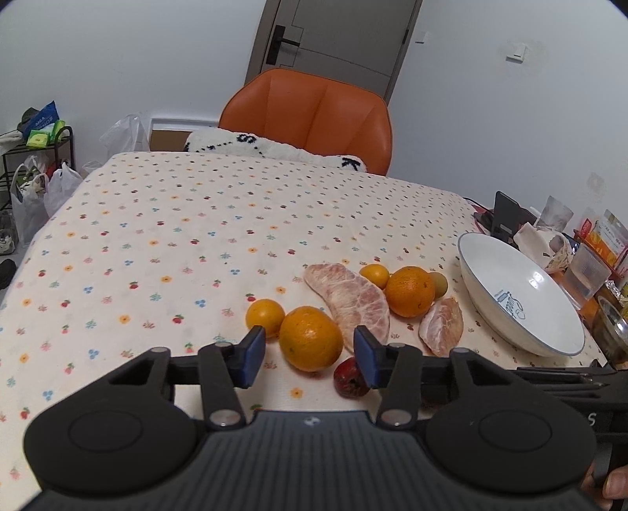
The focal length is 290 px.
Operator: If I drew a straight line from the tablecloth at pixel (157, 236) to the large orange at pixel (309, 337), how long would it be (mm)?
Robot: Approx. 169 millimetres.
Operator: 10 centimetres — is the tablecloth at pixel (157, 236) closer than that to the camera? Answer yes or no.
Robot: No.
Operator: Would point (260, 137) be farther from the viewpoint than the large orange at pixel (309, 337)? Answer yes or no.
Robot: Yes.
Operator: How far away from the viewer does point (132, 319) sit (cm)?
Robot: Approx. 16.3 centimetres.
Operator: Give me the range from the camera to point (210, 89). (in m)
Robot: Approx. 1.308 metres.
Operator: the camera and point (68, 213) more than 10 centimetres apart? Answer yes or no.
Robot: Yes.
